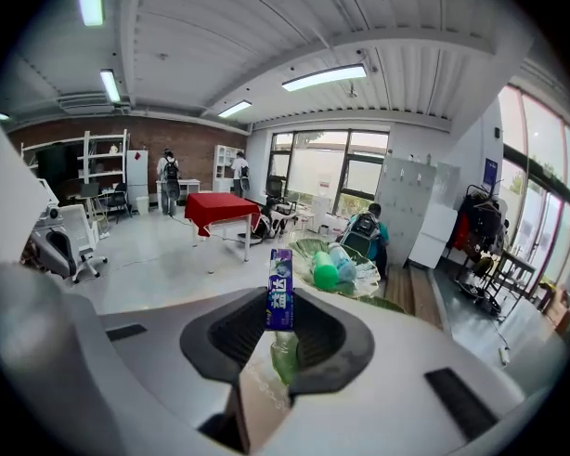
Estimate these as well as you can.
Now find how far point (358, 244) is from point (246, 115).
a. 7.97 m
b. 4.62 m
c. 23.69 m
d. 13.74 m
b
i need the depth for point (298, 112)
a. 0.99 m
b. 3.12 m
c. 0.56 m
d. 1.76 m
b
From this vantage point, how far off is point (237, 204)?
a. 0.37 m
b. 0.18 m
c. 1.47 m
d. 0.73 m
c
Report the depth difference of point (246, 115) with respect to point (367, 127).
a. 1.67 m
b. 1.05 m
b
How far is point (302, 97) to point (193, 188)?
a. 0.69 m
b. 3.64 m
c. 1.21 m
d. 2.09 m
b
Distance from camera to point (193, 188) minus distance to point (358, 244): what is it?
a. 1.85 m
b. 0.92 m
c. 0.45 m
a
